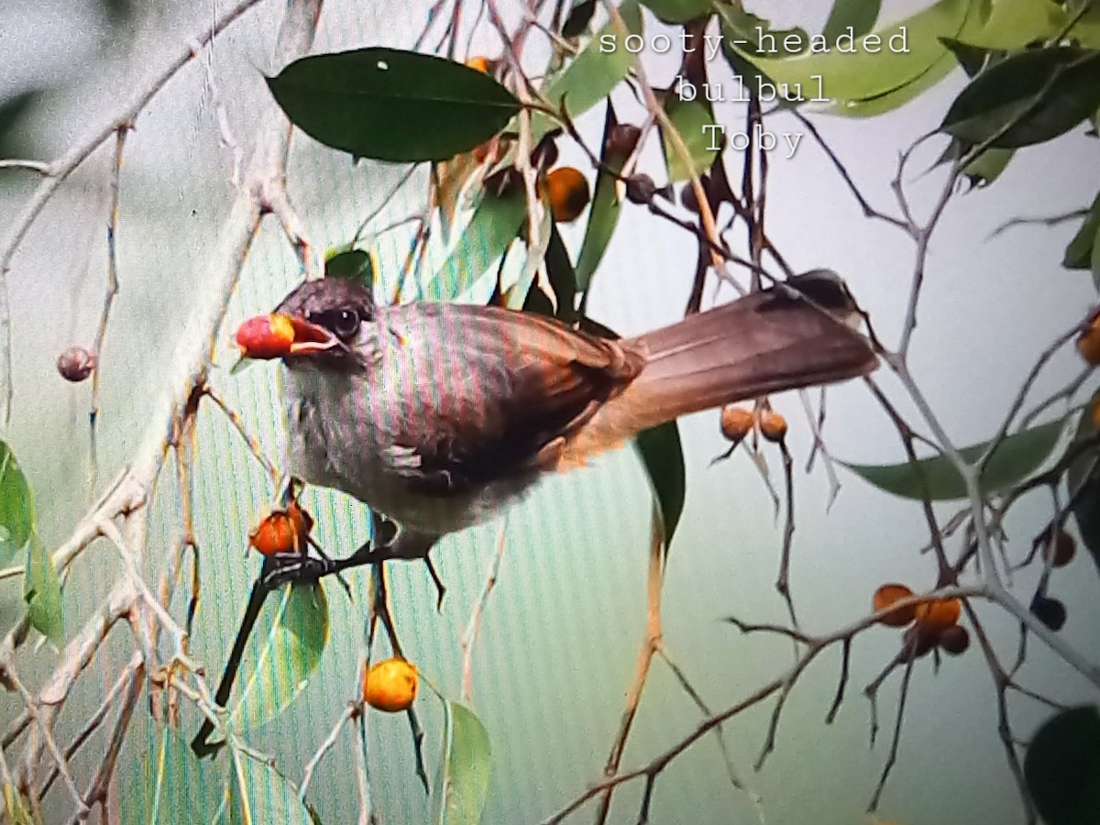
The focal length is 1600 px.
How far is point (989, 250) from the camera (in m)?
0.46
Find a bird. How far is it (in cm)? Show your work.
Pixel: (515, 392)
Edges: (286, 423), (867, 340)
Size in pixels = sqrt((867 - 286)^2 + (423 - 340)^2) = 587 px
True size ≈ 18.0 cm
Distance = focal length * true size / size in pixels = 1600 * 18.0 / 587 = 49.1 cm
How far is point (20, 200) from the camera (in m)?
0.57
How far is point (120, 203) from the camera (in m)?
0.56
